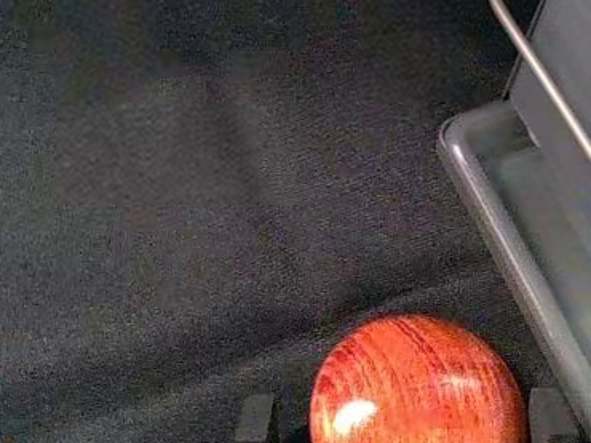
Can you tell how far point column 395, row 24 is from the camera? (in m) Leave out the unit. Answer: 0.255
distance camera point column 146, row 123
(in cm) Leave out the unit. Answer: 24.6
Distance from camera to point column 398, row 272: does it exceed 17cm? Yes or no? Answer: yes
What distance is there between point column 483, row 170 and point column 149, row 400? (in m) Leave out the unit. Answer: 0.132
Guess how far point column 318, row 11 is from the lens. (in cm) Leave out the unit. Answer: 26.0
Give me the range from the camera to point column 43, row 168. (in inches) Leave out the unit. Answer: 9.6
